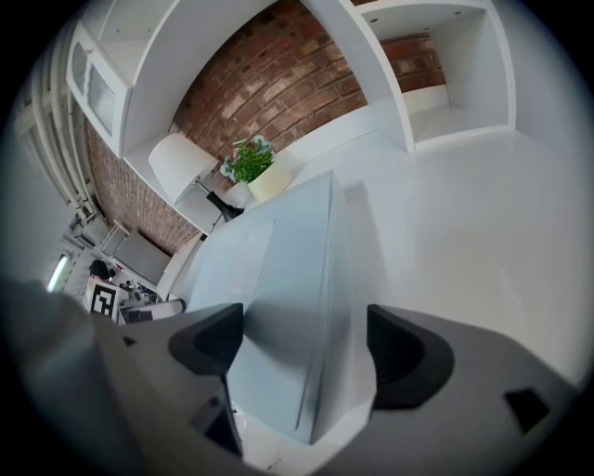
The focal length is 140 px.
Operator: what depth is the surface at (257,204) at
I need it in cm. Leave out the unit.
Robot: 45.9
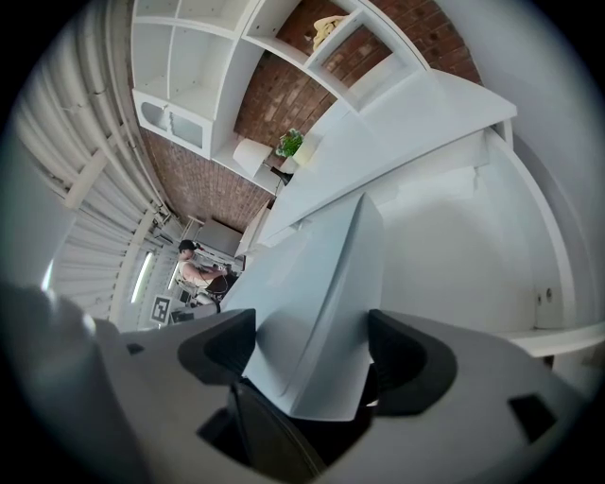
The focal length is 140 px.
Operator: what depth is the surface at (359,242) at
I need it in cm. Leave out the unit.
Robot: 9.7
